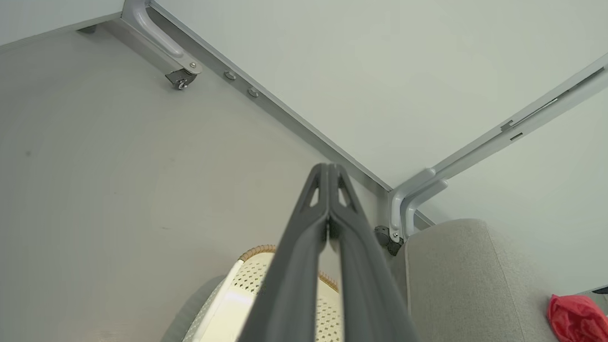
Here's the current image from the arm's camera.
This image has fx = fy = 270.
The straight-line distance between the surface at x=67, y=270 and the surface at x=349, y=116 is 75.4 cm.
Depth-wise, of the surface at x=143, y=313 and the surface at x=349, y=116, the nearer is the surface at x=143, y=313.
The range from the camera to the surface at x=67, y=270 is 42.2 cm.
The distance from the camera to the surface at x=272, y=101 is 95.1 cm.
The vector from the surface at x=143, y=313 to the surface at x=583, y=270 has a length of 157.3 cm.
